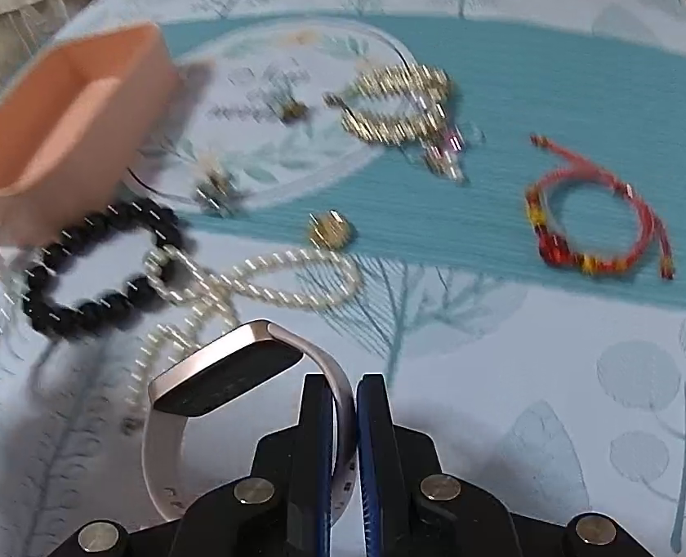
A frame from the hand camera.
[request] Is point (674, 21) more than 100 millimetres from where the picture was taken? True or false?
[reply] true
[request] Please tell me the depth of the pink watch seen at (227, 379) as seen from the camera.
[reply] 128 millimetres
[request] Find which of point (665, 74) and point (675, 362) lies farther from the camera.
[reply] point (665, 74)
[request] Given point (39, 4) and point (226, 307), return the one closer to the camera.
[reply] point (226, 307)
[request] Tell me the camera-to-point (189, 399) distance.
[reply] 132 millimetres
